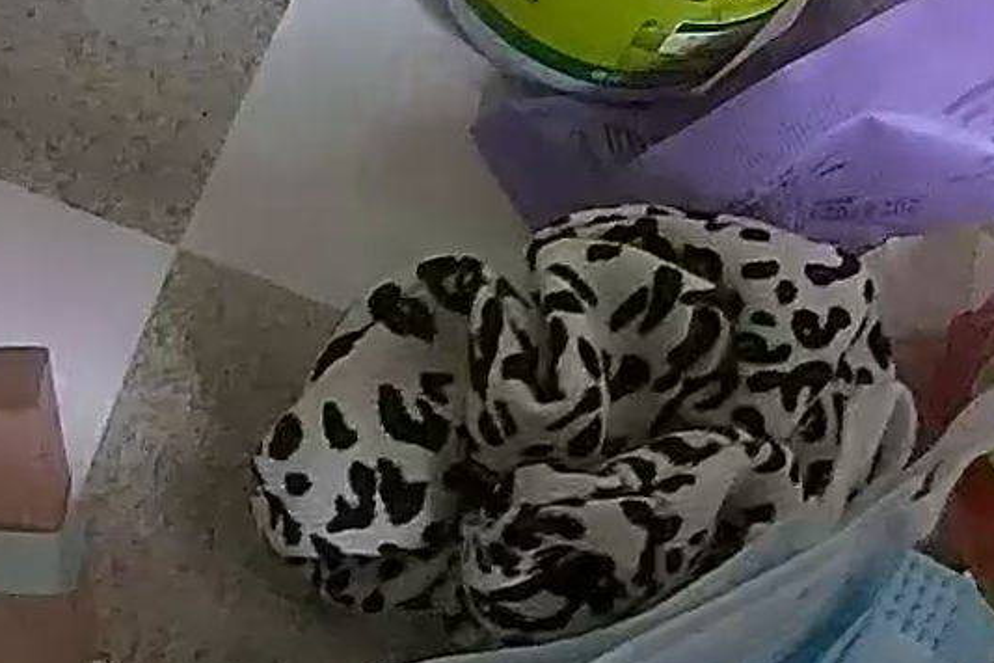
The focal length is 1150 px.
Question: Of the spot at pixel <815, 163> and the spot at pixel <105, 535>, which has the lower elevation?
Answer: the spot at pixel <105, 535>

